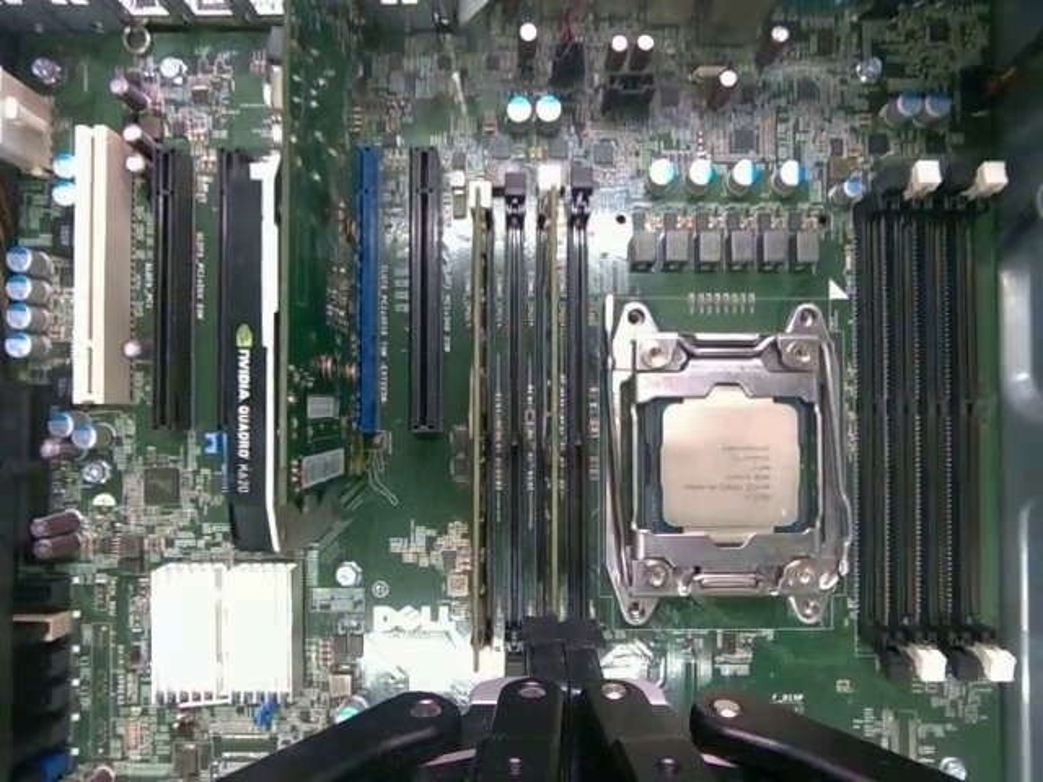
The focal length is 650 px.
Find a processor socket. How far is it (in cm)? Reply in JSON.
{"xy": [730, 465], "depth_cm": 20.1}
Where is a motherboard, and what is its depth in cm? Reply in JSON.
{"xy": [408, 538], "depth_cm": 20.8}
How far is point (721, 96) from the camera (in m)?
0.206
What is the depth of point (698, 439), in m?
0.202
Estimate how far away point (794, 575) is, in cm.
20.2
